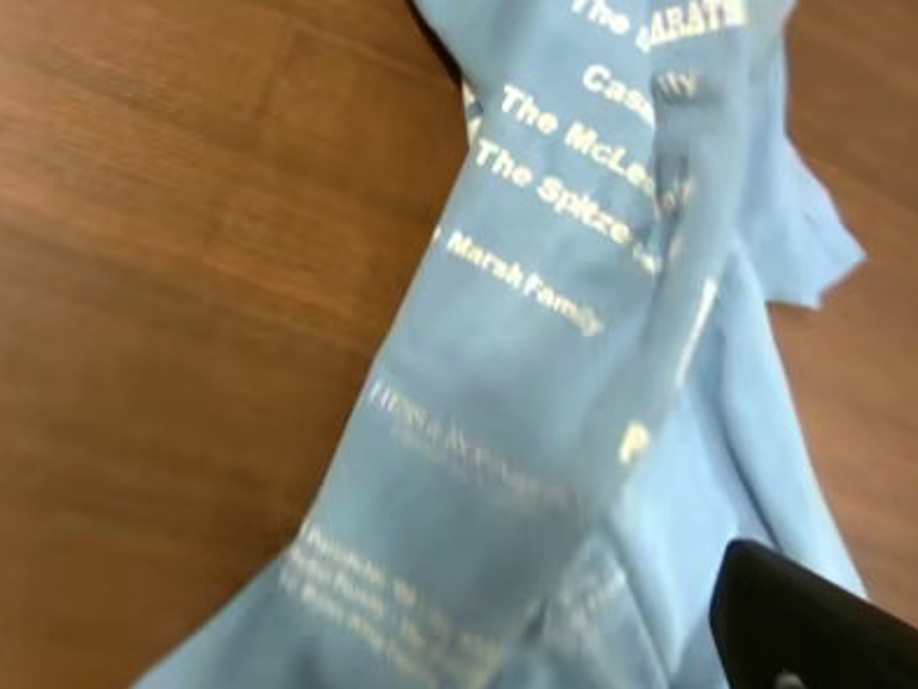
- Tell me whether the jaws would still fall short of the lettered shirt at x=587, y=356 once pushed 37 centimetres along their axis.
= No.
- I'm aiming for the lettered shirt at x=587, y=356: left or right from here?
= right
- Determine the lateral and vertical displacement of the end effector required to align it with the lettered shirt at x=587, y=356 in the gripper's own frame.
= 7.8 centimetres to the right and 5.3 centimetres down.
